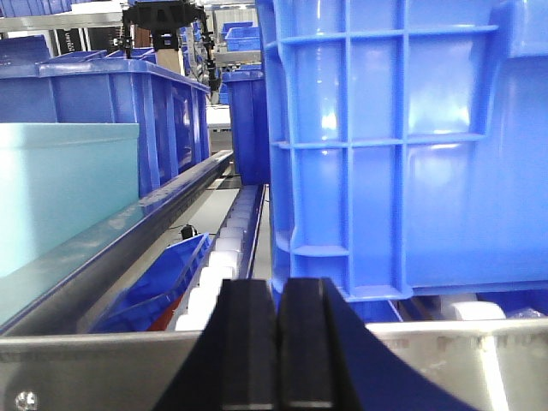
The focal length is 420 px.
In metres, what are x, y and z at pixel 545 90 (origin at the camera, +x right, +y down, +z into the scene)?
(0.138, -0.052, 0.217)

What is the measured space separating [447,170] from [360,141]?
0.051 m

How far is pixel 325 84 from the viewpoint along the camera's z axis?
0.719 ft

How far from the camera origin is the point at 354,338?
8.3 cm

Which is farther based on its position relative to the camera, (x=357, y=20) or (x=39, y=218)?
(x=39, y=218)

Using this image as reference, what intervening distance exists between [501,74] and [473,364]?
144 mm

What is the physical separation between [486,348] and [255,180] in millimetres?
518

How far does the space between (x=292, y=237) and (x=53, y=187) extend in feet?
0.631

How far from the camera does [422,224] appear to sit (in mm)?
239

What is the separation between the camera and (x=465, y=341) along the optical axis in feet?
0.672

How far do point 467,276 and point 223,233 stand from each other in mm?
263

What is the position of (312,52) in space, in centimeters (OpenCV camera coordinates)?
(1.9, -7.0, 21.5)

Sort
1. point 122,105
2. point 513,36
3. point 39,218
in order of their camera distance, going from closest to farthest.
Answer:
1. point 513,36
2. point 39,218
3. point 122,105

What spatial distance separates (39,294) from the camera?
9.62 inches

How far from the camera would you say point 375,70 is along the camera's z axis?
0.215m

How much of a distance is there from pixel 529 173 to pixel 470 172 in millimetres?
33

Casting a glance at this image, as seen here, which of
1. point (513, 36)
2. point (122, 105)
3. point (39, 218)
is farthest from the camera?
point (122, 105)

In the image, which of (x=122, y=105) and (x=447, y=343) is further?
(x=122, y=105)

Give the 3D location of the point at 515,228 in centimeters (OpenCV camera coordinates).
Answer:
(13.7, 2.1, 24.2)

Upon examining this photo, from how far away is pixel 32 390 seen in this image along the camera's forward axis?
20.5cm

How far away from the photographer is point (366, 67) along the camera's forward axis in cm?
21.5

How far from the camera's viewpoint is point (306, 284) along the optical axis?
106 millimetres

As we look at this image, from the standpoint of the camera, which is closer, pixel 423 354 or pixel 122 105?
pixel 423 354
